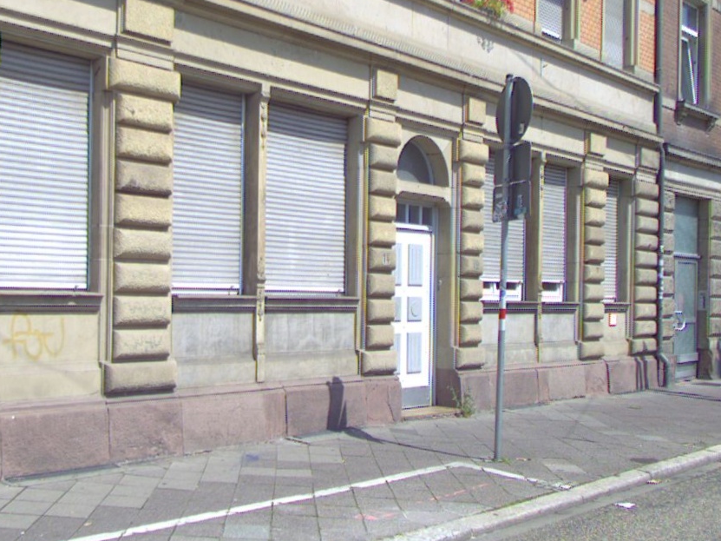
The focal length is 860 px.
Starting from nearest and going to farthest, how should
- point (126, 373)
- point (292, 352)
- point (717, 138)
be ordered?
1. point (126, 373)
2. point (292, 352)
3. point (717, 138)

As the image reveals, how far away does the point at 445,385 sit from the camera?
444 inches

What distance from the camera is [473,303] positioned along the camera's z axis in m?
11.3

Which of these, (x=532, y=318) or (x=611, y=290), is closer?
(x=532, y=318)

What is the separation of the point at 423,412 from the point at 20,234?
5383 mm

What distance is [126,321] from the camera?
7.22 meters

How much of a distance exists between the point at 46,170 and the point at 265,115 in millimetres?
2442

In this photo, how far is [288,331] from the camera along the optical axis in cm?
893

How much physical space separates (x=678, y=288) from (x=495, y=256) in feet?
18.3

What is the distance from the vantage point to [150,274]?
24.2 ft

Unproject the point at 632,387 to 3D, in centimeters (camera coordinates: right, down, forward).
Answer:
(425, 181, 1462)

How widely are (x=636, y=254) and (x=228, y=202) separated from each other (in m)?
8.79

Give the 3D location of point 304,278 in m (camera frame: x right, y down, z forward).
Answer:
(-0.62, 0.08, 9.40)

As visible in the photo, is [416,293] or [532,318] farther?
[532,318]

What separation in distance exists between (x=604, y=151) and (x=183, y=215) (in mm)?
8246

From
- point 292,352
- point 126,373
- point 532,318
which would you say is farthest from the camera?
point 532,318

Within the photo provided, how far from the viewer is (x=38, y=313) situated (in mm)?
6688

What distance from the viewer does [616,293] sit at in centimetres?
1514

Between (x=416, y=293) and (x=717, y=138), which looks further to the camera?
(x=717, y=138)

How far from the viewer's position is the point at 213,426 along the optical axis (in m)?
7.87

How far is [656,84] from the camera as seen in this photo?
609 inches

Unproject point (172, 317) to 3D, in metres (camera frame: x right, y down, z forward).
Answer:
(-1.70, 0.41, 7.61)

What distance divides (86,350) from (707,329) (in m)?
13.9
